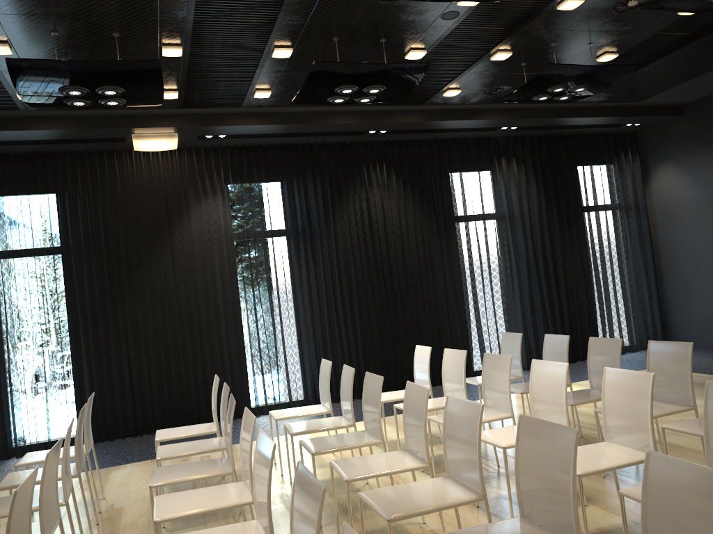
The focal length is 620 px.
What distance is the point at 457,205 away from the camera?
8846mm

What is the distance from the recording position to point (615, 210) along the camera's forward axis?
31.5 feet

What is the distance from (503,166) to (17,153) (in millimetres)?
6372

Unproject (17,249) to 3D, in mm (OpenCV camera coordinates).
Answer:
(-3875, -203, 7049)

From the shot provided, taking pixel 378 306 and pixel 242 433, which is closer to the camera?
pixel 242 433

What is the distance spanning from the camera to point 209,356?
7.69 m

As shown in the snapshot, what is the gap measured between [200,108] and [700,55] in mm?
5677

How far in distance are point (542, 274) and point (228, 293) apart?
180 inches

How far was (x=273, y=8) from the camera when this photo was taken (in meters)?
4.75

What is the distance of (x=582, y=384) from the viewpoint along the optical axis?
24.8ft

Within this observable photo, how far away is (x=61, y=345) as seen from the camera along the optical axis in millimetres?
7095

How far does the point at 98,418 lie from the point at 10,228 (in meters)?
2.44

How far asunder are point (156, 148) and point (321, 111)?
2027 mm

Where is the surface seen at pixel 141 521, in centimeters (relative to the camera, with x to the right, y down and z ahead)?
(-152, 180, 436)

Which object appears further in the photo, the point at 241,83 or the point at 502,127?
the point at 502,127

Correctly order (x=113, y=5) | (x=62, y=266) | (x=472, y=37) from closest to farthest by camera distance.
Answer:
(x=113, y=5), (x=472, y=37), (x=62, y=266)

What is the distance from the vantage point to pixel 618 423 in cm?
335

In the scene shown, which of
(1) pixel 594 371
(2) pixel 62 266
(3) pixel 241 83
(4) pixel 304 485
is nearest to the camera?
(4) pixel 304 485

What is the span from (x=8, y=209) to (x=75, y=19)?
3432 millimetres

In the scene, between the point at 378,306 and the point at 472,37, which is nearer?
the point at 472,37

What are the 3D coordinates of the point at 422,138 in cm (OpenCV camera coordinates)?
(94, -184, 882)

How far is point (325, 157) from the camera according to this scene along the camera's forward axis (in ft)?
27.0

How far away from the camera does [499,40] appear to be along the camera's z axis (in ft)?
19.5
